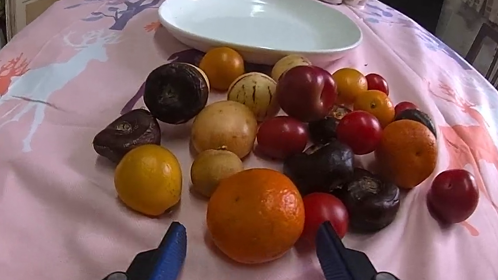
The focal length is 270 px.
The actual distance between the white plate at 266,25 and the large orange at 254,207 is close to 303mm.
The large orange at 254,207 appears at a camera distance of 109mm.
The scene depth at the white plate at 266,25 is 332mm.
The breadth of the large orange at 254,207 is about 43mm.
